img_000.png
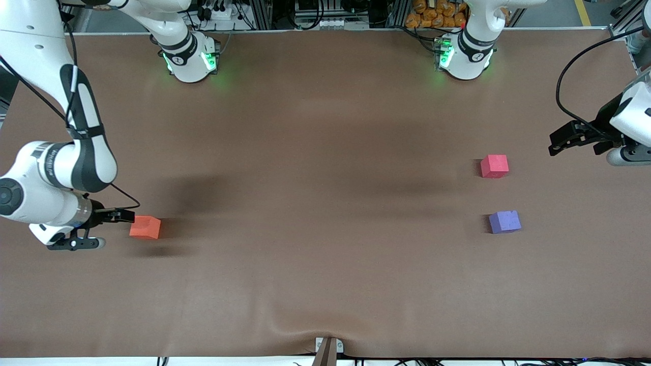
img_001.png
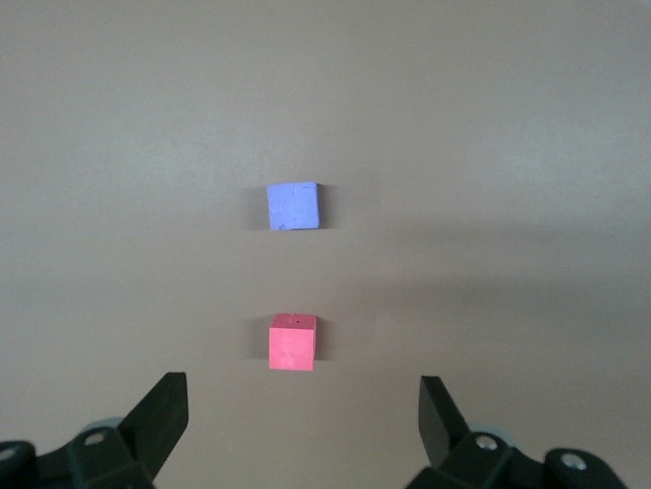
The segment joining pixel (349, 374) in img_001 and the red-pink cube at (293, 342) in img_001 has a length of 0.121 metres.
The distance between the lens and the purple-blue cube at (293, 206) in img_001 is 0.503 metres.
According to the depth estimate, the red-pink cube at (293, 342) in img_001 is 0.532 metres from the camera.
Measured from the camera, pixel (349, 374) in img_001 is 0.597 metres away.
